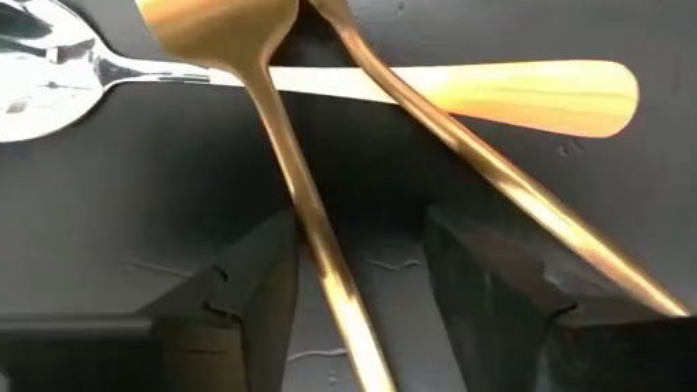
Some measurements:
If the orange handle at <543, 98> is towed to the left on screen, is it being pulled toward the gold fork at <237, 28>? yes
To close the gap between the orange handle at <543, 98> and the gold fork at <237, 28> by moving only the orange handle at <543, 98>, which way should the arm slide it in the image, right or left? left
